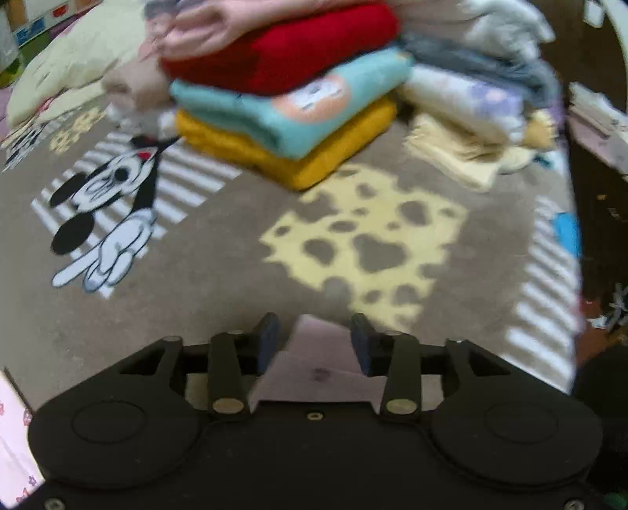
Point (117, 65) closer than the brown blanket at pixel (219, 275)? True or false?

False.

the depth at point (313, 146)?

I'd estimate 215mm.

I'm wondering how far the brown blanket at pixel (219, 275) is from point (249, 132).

Somewhere around 117mm.

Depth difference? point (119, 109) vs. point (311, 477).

That's about 258mm.

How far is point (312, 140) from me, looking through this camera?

The depth is 209mm.

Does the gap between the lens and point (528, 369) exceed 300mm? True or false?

False.

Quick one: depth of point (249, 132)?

Roughly 222mm from the viewpoint.

